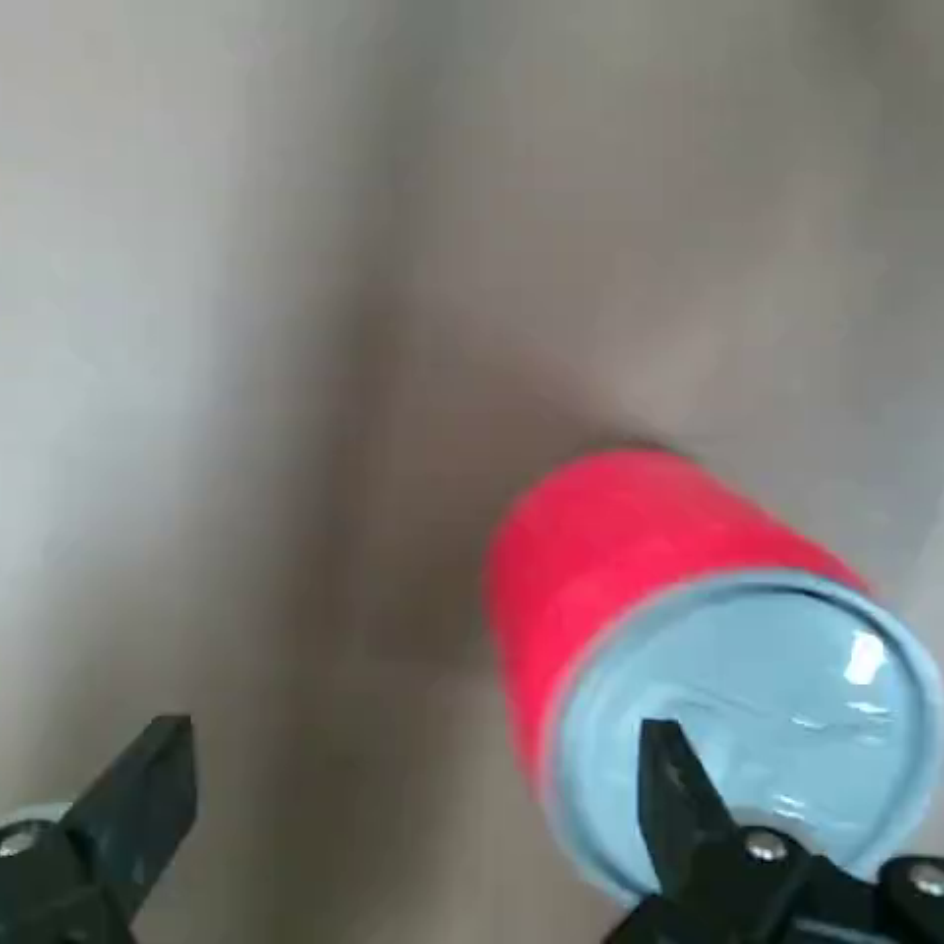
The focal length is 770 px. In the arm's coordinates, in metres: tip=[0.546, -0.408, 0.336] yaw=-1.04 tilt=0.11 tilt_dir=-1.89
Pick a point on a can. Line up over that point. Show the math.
Can: at (648, 590)
Where the gripper would land: (418, 449)
Offset right in the image ≈ 0.093 m
Offset up in the image ≈ -0.027 m
Image right, in the arm's axes = (cos(yaw), sin(yaw)) = (cos(-1.04), sin(-1.04)) = (0.506, -0.862)
Image up, in the arm's axes = (-sin(yaw), cos(yaw)) = (0.862, 0.506)
Move = offset right * image right + offset up * image up = 0.093 * (0.506, -0.862) + (-0.027) * (0.862, 0.506) = (0.024, -0.094) m
Goal = tip + move = (0.546, -0.408) + (0.024, -0.094) = (0.570, -0.502) m
Distance to move = sqrt(0.024^2 + (-0.094)^2) = 0.097 m
Already lined up (within 0.02 m)? 0.097 >= 0.02, so no
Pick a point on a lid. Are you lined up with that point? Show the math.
Lid: at (805, 697)
Where the gripper would land: (418, 449)
Offset right in the image ≈ 0.154 m
Offset up in the image ≈ -0.067 m
Image right, in the arm's axes = (cos(yaw), sin(yaw)) = (cos(-1.04), sin(-1.04)) = (0.506, -0.862)
Image up, in the arm's axes = (-sin(yaw), cos(yaw)) = (0.862, 0.506)
Move = offset right * image right + offset up * image up = 0.154 * (0.506, -0.862) + (-0.067) * (0.862, 0.506) = (0.020, -0.167) m
Goal = tip + move = (0.546, -0.408) + (0.020, -0.167) = (0.566, -0.575) m
Distance to move = sqrt(0.020^2 + (-0.167)^2) = 0.168 m
Lined up (within 0.02 m)? 0.168 >= 0.02, so no
